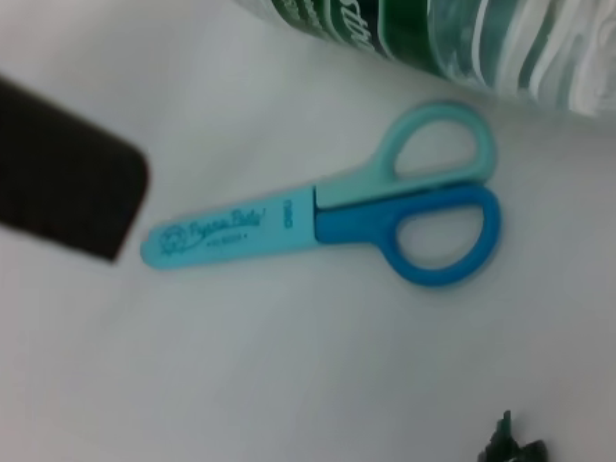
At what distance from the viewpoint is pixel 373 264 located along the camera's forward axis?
0.785ft

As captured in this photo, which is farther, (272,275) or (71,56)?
(71,56)

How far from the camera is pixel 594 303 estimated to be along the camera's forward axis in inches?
8.09

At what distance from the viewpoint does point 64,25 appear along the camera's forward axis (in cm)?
33.5

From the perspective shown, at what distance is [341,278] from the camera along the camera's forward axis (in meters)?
0.243

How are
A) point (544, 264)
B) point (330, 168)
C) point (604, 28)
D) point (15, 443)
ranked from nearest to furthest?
point (604, 28) → point (544, 264) → point (330, 168) → point (15, 443)

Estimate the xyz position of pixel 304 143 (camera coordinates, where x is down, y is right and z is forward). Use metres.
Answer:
(-0.027, -0.001, 0.262)

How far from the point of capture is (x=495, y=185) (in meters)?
0.226

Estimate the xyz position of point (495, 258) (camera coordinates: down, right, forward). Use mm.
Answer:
(7, 50, 221)

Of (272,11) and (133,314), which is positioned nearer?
(272,11)

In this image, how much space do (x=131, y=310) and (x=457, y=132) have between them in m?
0.123

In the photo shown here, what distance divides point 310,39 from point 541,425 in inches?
5.49

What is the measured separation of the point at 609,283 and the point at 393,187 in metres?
0.064

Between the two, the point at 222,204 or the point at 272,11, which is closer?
the point at 272,11

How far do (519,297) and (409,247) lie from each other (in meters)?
0.034

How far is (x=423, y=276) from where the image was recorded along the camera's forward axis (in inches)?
8.89

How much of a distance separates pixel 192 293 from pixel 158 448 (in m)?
0.049

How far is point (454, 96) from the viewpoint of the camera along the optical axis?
238 mm

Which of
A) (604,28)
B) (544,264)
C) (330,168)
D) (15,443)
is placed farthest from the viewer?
(15,443)

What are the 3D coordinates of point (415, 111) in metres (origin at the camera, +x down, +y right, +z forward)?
(-0.035, 0.031, 0.242)

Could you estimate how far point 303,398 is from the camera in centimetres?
24.1

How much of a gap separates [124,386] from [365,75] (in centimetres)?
12.6

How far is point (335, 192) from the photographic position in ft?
0.808
